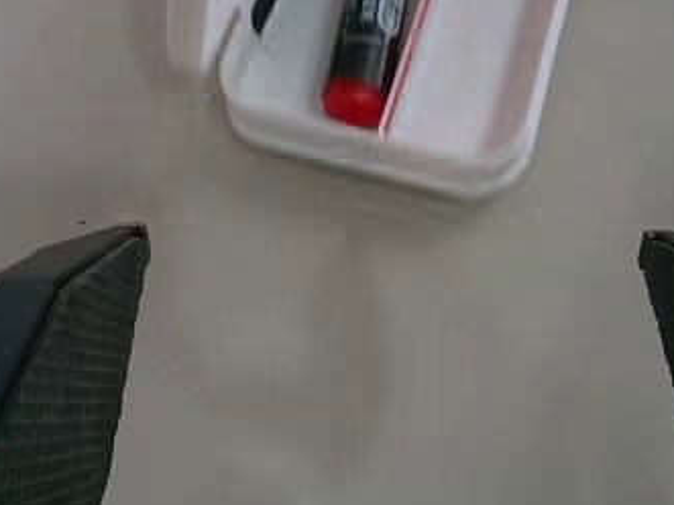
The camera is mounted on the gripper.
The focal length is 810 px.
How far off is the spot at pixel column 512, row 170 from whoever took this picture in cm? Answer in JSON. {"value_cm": 20.2}
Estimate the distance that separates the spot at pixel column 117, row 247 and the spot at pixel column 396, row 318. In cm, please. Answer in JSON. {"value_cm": 11.3}
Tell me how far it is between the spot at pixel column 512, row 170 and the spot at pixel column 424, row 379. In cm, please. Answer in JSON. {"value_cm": 5.7}
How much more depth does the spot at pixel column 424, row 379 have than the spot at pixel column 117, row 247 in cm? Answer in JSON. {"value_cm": 9.6}
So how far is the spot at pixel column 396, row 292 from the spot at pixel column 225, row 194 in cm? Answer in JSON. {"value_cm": 5.4}
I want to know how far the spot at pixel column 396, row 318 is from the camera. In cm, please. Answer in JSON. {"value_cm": 19.9}
